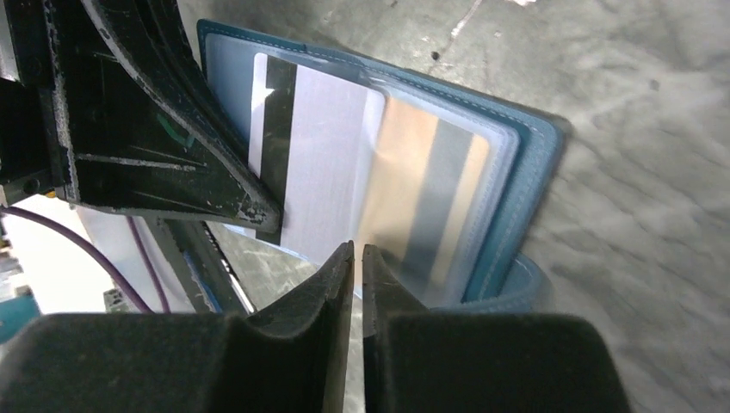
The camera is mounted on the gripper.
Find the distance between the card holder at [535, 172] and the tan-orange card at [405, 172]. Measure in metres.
0.044m
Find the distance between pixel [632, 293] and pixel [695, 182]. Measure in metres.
0.033m
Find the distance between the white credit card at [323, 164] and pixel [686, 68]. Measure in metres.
0.116m
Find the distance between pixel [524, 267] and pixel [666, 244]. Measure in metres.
0.037m
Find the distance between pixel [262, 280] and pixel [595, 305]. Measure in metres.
0.204m
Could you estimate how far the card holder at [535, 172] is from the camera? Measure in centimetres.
10.5cm
